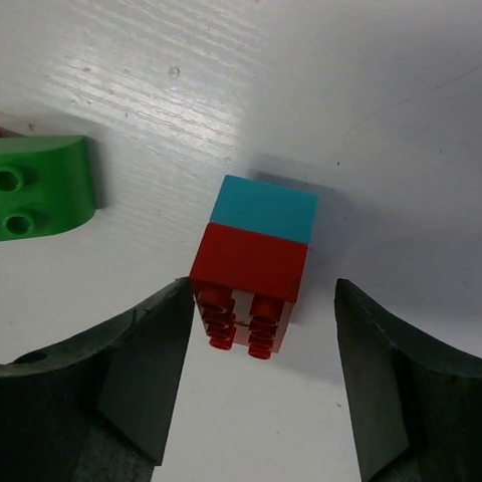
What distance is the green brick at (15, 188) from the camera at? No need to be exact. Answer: 13 cm
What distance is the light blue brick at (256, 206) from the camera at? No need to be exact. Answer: 13 cm
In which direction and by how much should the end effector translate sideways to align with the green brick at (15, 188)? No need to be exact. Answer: 8 cm left
